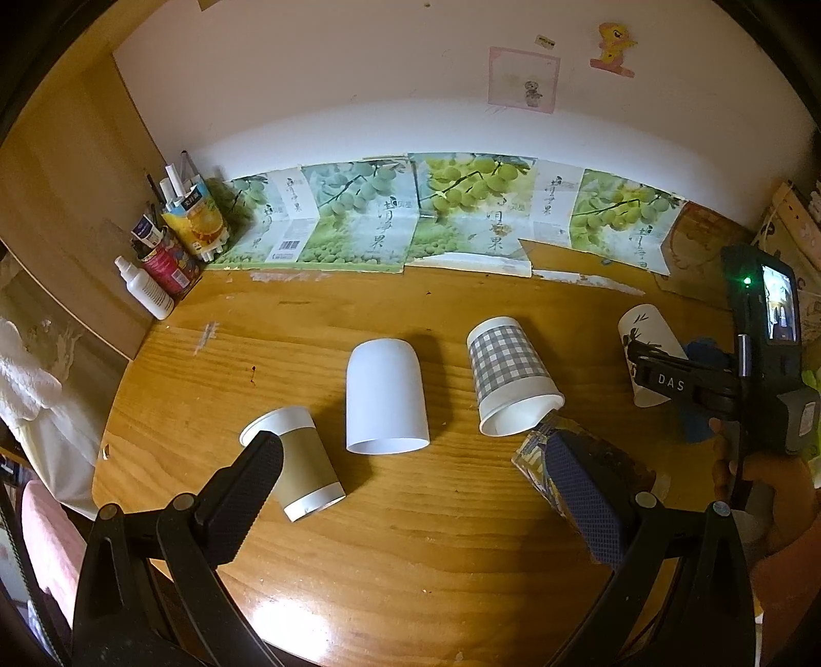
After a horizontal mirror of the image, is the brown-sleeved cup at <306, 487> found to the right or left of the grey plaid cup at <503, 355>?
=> Right
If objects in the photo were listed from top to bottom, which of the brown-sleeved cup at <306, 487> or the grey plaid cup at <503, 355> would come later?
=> The brown-sleeved cup
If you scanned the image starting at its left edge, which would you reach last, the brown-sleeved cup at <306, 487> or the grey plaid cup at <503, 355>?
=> The grey plaid cup
